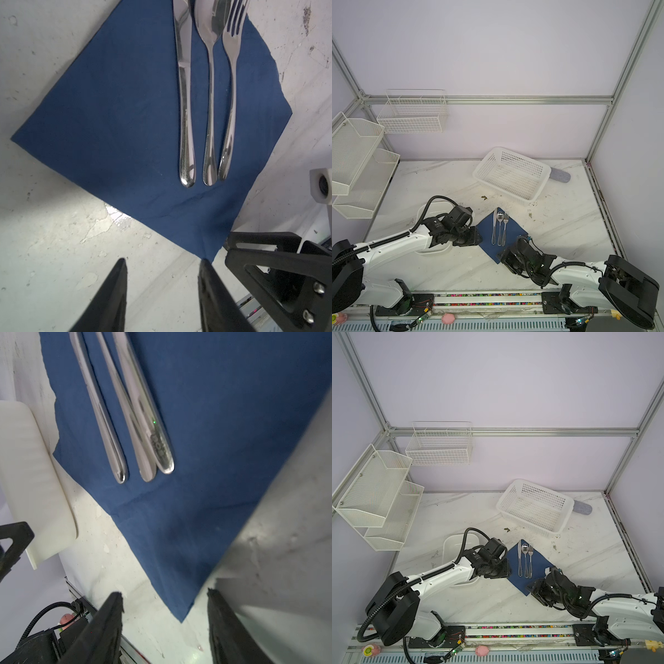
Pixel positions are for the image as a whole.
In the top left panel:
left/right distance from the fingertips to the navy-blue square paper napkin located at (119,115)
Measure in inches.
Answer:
1.2 left
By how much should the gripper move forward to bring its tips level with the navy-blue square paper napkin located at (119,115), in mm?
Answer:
75
